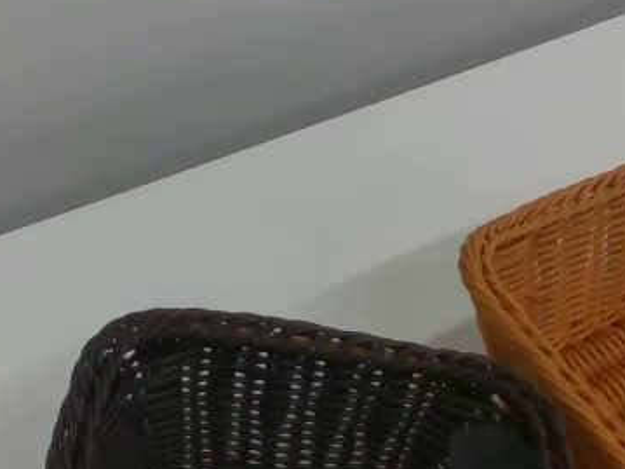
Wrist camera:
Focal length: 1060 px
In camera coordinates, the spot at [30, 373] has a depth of 58 centimeters.
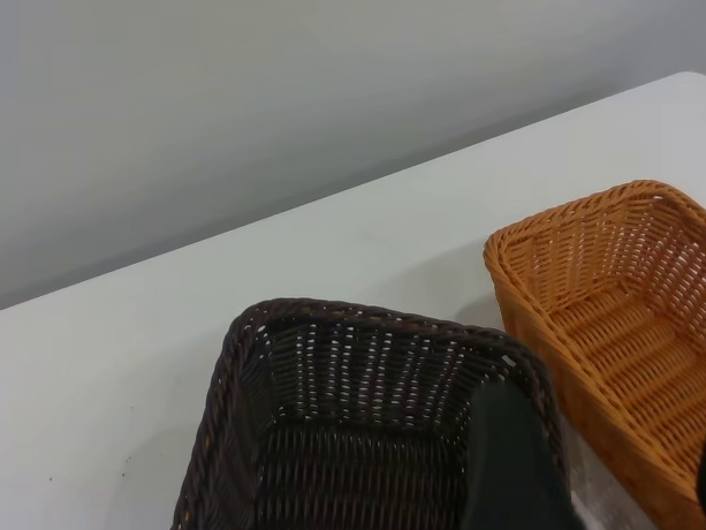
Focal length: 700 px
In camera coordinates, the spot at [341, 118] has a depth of 74 centimeters.
